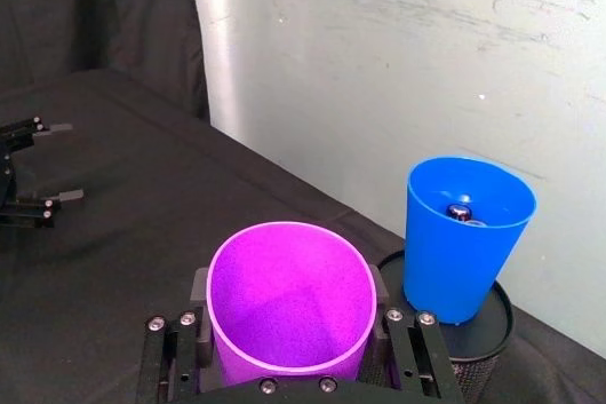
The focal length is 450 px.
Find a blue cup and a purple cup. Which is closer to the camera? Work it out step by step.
Blue cup: at (455, 259), depth ≈ 22.7 cm
Purple cup: at (290, 290), depth ≈ 17.3 cm
Comparison: 17.3 < 22.7
Closer: purple cup
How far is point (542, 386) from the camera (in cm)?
32.2
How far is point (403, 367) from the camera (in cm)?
12.5
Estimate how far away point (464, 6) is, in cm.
61.6
